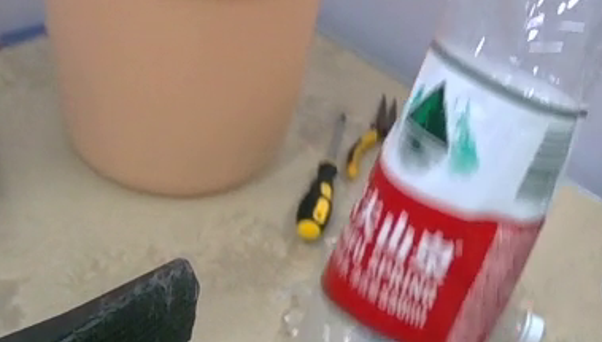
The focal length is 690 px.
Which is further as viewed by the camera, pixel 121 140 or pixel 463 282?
pixel 121 140

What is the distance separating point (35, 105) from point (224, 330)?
31.5 cm

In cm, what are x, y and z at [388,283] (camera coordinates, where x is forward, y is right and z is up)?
(21.3, 2.8, -3.5)

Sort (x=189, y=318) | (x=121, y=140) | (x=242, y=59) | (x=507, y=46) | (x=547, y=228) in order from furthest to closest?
(x=547, y=228)
(x=121, y=140)
(x=242, y=59)
(x=507, y=46)
(x=189, y=318)

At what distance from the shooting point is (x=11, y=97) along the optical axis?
73.1 centimetres

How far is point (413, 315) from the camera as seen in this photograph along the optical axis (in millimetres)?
212

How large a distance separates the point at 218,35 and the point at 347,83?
1.107ft

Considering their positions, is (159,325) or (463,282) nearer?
(159,325)

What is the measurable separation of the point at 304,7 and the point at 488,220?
0.392 m

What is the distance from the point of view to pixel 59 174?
665 millimetres

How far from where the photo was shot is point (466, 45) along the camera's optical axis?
195mm

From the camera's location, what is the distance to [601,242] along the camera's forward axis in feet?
2.297

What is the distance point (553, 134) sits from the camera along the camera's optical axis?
0.194 m

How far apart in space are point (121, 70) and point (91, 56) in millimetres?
26

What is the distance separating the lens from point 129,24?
0.522 metres

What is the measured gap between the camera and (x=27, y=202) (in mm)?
635

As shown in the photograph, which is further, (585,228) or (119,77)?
(585,228)

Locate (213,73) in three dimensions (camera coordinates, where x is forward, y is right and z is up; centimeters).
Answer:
(55.2, -6.4, 7.5)

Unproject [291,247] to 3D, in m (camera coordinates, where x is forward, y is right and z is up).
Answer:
(0.637, -0.005, -0.069)

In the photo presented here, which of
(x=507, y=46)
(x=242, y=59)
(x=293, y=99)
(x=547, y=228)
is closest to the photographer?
(x=507, y=46)

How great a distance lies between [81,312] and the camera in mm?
115

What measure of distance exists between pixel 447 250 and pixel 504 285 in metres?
0.026

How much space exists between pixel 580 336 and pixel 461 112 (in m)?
0.492
